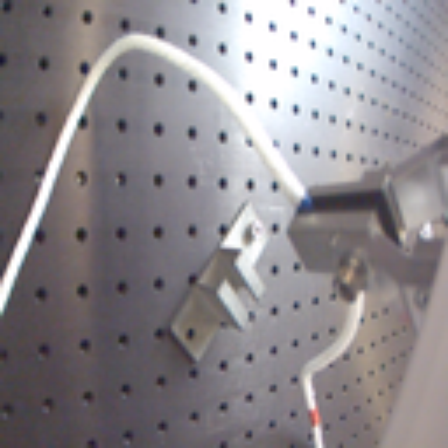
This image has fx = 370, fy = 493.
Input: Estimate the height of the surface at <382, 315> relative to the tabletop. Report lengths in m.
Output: 0.000 m.
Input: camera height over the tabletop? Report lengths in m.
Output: 0.210 m.
